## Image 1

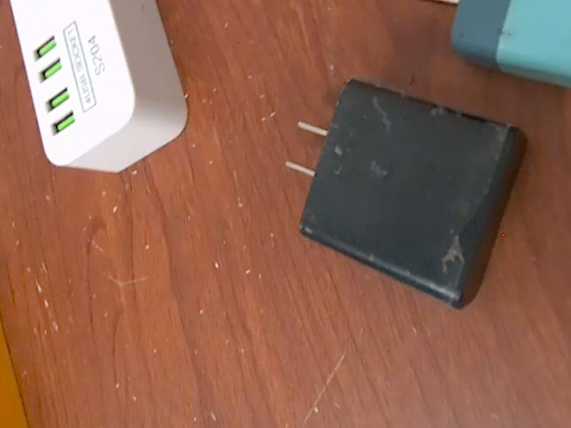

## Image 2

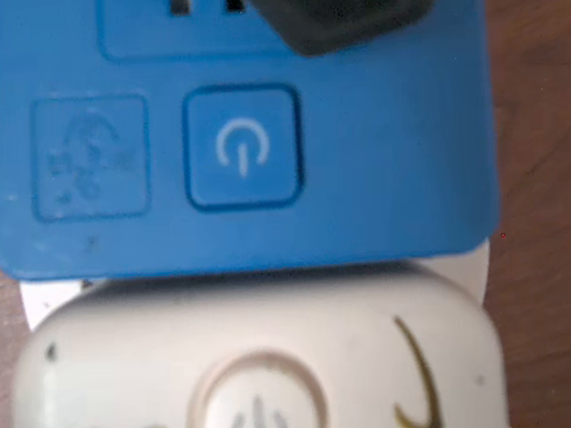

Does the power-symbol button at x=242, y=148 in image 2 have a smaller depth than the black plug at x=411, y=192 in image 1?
yes
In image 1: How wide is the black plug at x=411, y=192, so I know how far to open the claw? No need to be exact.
2 inches
